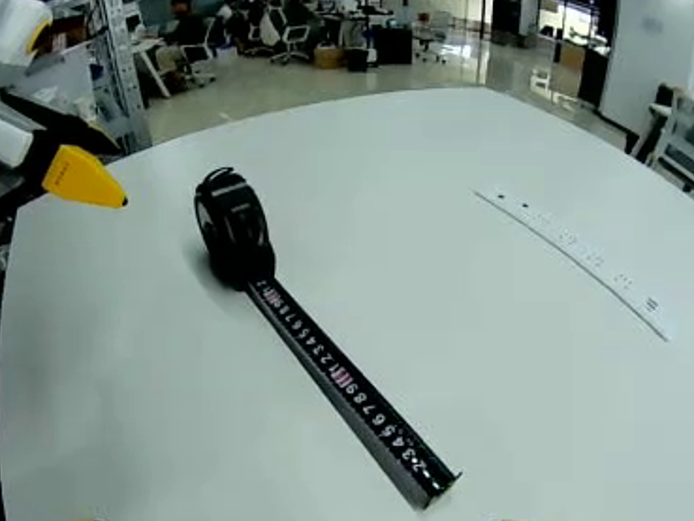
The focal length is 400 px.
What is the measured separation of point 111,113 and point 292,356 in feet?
3.751

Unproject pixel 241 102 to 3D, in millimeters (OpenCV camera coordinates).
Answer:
(-946, -1564, 3576)

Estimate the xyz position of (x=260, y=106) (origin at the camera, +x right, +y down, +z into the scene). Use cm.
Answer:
(-73.0, -143.6, 341.7)

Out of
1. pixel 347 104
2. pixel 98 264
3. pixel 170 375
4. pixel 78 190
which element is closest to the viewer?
pixel 78 190

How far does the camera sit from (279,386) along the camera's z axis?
26.3cm

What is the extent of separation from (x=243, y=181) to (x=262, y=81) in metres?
4.462

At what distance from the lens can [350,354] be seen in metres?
0.287

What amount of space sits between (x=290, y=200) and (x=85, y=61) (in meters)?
1.089

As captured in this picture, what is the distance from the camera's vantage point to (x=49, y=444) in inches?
8.13

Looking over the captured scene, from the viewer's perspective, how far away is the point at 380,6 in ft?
16.548

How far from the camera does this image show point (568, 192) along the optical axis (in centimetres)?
53.8

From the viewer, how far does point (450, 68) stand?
501.8 centimetres

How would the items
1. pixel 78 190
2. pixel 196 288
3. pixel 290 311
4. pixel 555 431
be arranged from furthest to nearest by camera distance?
1. pixel 196 288
2. pixel 290 311
3. pixel 555 431
4. pixel 78 190

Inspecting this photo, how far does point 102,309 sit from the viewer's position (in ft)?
1.045

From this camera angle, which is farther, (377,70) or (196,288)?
(377,70)

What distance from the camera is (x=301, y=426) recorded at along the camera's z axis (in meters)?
0.239

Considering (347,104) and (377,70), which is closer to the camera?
(347,104)

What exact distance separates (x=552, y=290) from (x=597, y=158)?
0.529 meters

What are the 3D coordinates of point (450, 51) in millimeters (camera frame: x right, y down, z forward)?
(1629, -3206, 5354)

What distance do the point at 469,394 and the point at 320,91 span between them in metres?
3.927

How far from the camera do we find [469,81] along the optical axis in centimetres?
447.6

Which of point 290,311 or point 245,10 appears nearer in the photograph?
point 290,311

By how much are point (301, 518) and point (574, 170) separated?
68.4 centimetres
